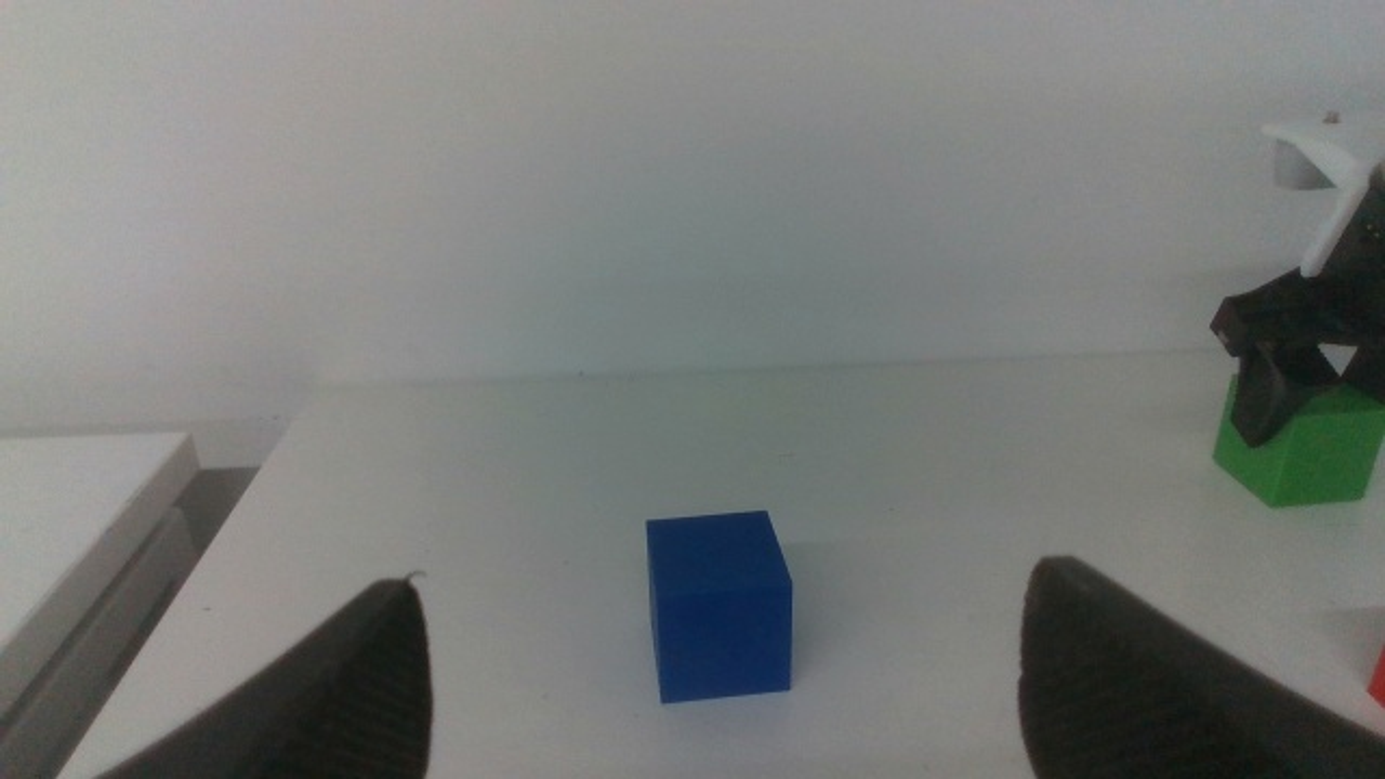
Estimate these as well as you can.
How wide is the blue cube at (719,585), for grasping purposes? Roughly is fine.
50 mm
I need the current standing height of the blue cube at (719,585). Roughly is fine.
53 mm
